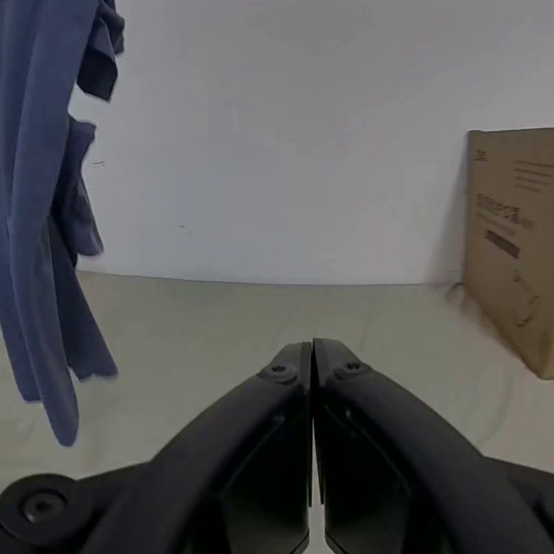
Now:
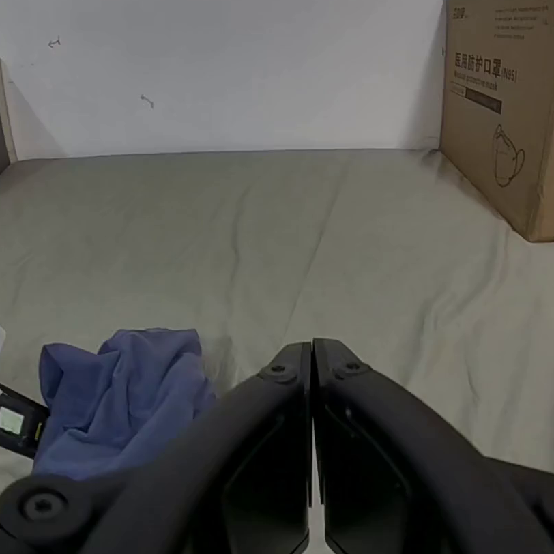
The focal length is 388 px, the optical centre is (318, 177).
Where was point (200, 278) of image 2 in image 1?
hidden
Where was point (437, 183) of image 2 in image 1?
[459, 320]
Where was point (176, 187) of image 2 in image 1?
[215, 319]
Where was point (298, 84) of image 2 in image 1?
[331, 222]
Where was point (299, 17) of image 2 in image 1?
[334, 160]
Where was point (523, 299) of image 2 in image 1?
[531, 437]
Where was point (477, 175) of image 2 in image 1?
[497, 312]
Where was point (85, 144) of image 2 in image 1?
[126, 261]
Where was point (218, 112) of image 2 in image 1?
[255, 245]
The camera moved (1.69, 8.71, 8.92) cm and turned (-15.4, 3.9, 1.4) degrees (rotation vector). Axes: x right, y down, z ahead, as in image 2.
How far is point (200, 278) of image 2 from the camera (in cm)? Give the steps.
In image 1: hidden, so can't triangulate
Estimated depth: about 54.1 cm
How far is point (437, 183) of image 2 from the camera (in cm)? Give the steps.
In image 1: (459, 320)
Lens distortion: too large to triangulate
Estimated depth: about 89.8 cm
